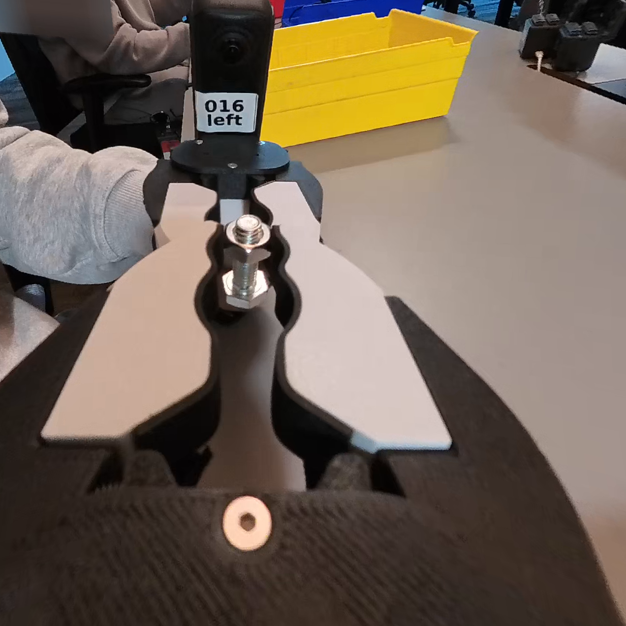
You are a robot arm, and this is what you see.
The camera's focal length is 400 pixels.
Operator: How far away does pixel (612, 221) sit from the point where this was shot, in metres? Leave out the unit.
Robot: 0.377
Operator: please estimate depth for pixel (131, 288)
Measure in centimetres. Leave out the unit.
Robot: 9.1
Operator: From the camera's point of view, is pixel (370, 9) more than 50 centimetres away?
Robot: Yes.
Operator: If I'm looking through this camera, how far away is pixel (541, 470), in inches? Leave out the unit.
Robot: 2.9
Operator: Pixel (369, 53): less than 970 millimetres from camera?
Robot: Yes.
